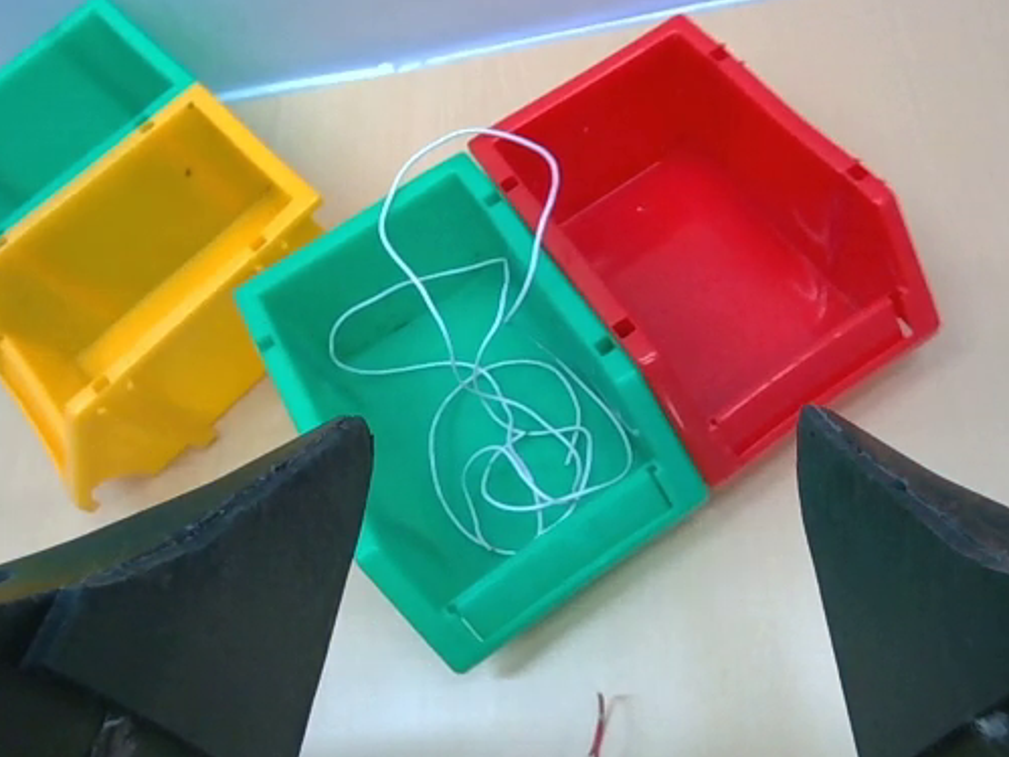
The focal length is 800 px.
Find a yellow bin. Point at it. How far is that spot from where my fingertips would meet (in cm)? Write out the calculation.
Where the fingertips would meet: pixel (580, 432), depth ≈ 14.9 cm
Yellow bin: pixel (112, 328), depth ≈ 44.4 cm
Ahead = object depth − fingertip depth = 44.4 − 14.9 = 29.5 cm
Right of the fingertips ≈ -27.4 cm
Down from the fingertips ≈ -1.9 cm
Straight-line distance = √(ahead² + right² + down²) = √(29.5² + (-27.4)² + (-1.9)²) = 40.3 cm
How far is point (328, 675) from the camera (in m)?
0.341
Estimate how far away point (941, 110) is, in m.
0.417
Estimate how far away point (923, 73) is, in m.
0.430
